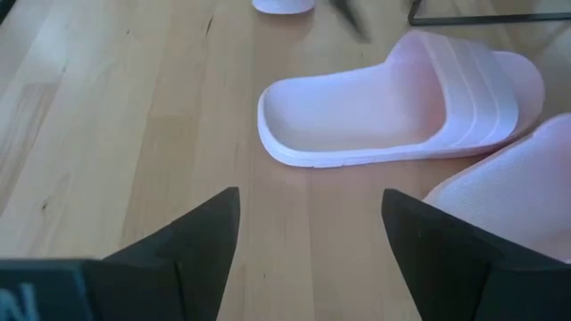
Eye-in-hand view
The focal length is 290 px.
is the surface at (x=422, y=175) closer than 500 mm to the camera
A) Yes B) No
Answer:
A
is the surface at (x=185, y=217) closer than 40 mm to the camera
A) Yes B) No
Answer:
B
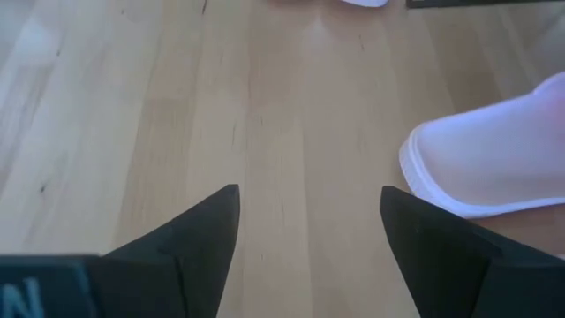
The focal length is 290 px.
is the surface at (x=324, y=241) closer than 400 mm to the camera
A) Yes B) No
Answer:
A
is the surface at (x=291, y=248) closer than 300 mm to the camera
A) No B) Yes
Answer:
B
